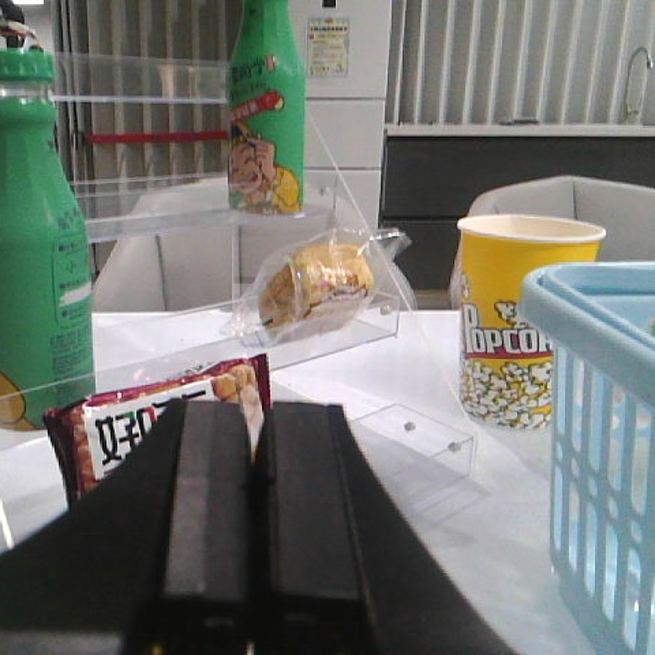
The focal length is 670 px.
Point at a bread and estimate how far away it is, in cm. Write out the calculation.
Pixel: (326, 276)
Edge pixels: (264, 290), (372, 275)
Size in the image = √((372 − 264)² + (290 − 275)²) = 109 px
Real size ≈ 8.4 cm
Distance = focal length × real size ÷ size in the image = 670 × 8.4 ÷ 109 = 51.6 cm
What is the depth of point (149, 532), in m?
0.077
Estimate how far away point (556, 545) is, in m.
0.402
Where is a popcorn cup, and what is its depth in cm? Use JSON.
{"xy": [505, 354], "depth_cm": 58.7}
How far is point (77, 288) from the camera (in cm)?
37.4
